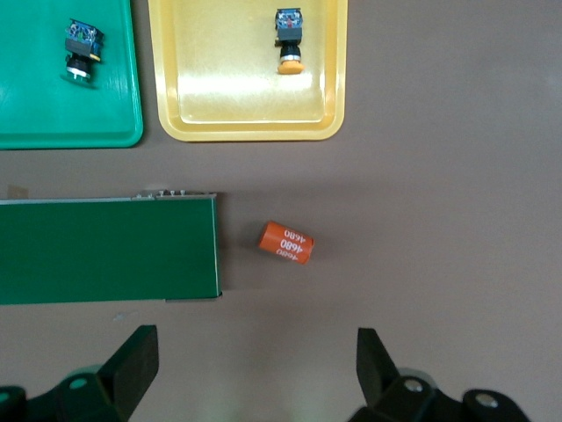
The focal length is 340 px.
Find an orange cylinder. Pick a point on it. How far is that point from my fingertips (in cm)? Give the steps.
Where the fingertips would meet: pixel (260, 336), depth ≈ 16.4 cm
Orange cylinder: pixel (286, 242), depth ≈ 52.1 cm
Forward = object depth - fingertip depth = 52.1 - 16.4 = 35.7 cm
Right of the fingertips ≈ 1.6 cm
Down from the fingertips ≈ -1.5 cm
Straight-line distance = √(forward² + right² + down²) = √(35.7² + 1.6² + (-1.5)²) = 35.8 cm
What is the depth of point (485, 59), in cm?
51.3
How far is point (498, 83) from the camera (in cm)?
52.3
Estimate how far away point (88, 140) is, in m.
0.48
